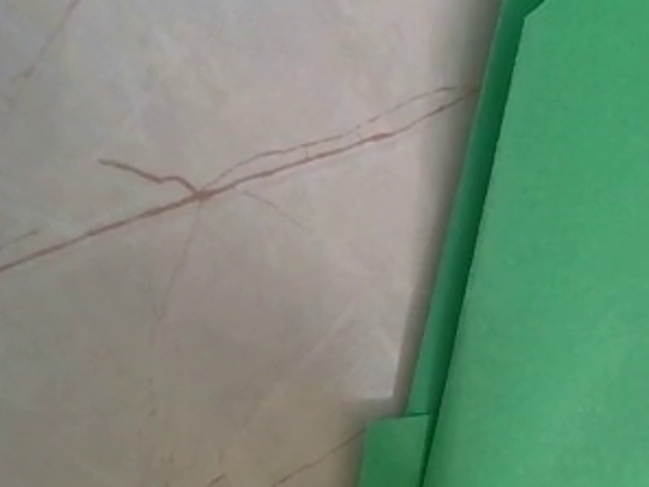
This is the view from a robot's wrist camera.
**How far back from the lens is pixel [350, 88] (cm)?**
It's roughly 7.6 centimeters from the lens.

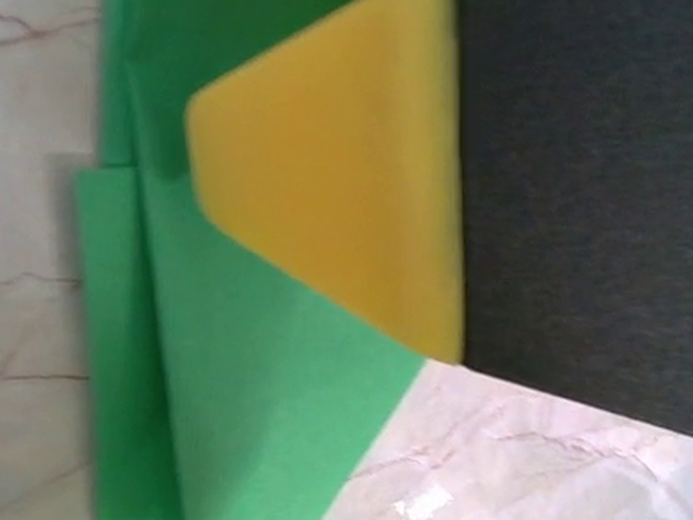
**How far back from the lens is pixel [457, 211] (cm)?**
It's roughly 6.2 centimeters from the lens.

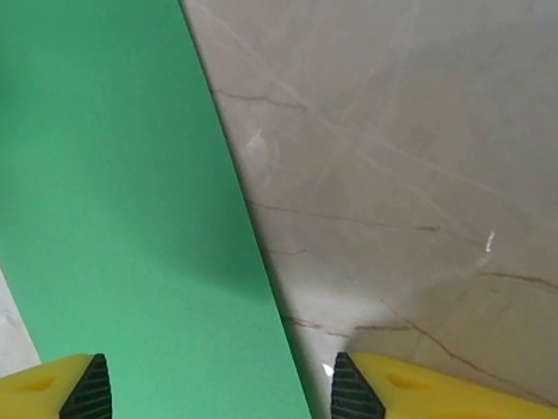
**How far back from the lens is pixel [18, 183] (cm)?**
It's roughly 12.7 centimeters from the lens.

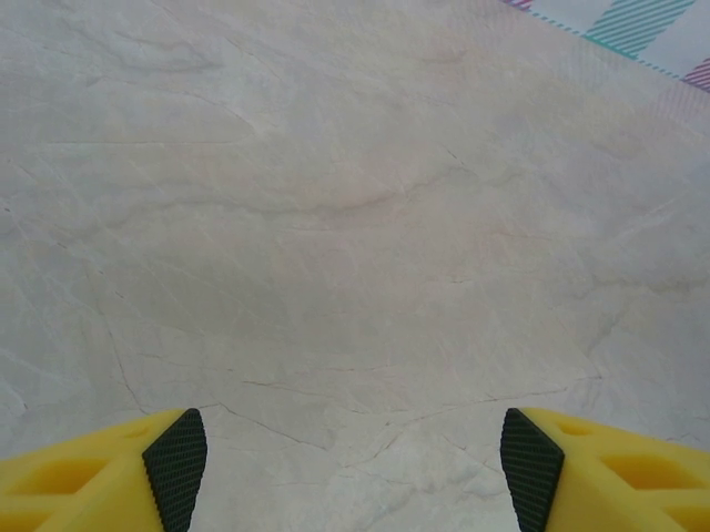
**How far back from the lens is pixel [564, 503] (cm)?**
It's roughly 6.8 centimeters from the lens.

